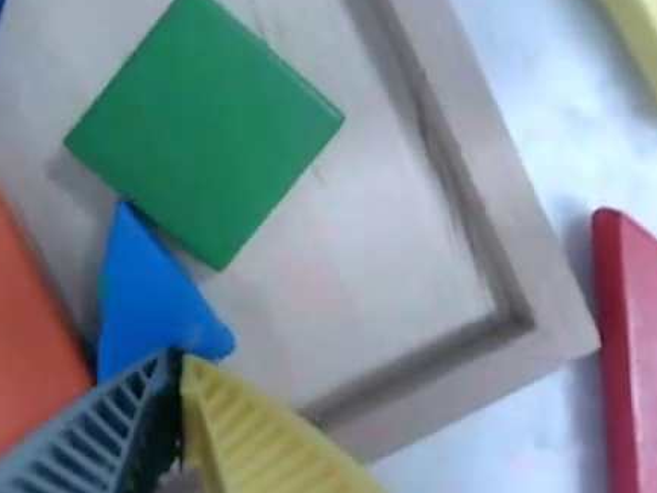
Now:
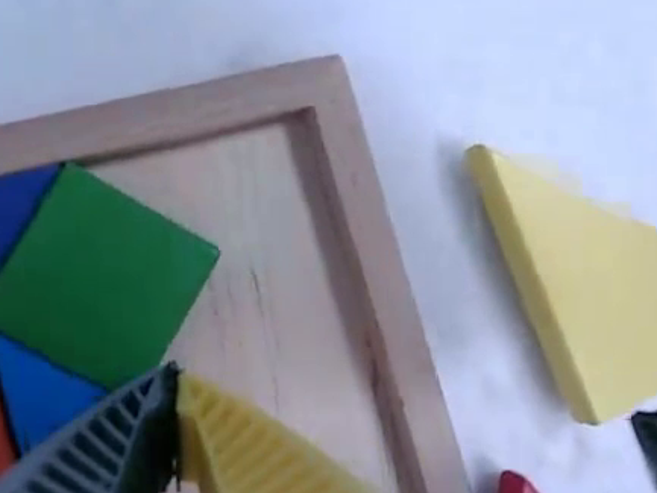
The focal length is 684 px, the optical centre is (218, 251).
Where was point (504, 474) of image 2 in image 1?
[596, 212]
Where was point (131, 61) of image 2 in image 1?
out of view
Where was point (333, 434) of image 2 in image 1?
[383, 201]
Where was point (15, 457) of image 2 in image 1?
[38, 278]
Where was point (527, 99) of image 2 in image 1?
out of view
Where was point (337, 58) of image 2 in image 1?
out of view
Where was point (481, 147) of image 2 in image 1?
out of view
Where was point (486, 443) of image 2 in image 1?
[570, 181]
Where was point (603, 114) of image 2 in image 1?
out of view
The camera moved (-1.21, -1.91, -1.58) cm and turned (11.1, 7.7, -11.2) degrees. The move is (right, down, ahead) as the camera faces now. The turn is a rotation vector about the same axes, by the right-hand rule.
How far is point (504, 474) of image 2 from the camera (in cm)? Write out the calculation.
In image 1: (596, 212)
Lens distortion: small
With the camera's turn undone = (596, 212) rotated by (-11.1, -7.7, 11.2) degrees = (477, 405)
Shift in y = 405 − 474 = -69 px
Pixels from centre = 405 − 251 = 154 px
Depth = (focal length × move down − pixels from centre × move ahead) ÷ shift = (684 × (-1.91) − 154 × (-1.58)) ÷ (-69) = (-1306.44 − (-243.32)) ÷ (-69) = -1063.12 ÷ (-69) = 15.4 cm
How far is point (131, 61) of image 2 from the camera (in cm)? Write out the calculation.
In image 1: out of view, so can't triangulate
Depth ≈ 14.4 cm
